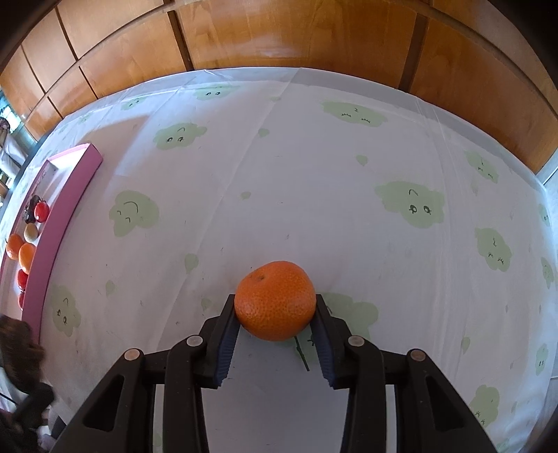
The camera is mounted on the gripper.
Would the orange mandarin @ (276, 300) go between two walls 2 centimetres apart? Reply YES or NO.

NO

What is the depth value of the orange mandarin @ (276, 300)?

9 centimetres

